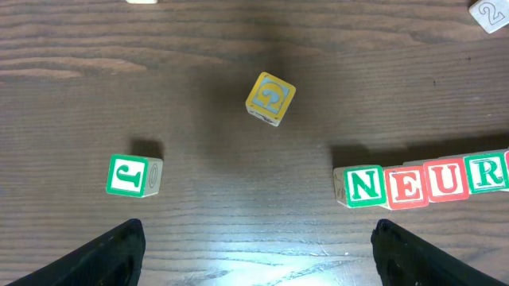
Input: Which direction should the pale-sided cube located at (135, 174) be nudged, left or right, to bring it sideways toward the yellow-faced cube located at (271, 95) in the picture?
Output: Right.
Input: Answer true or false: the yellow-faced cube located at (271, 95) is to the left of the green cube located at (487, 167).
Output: True.
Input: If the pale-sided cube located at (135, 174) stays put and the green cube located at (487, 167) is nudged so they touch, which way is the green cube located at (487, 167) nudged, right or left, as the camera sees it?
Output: Left.
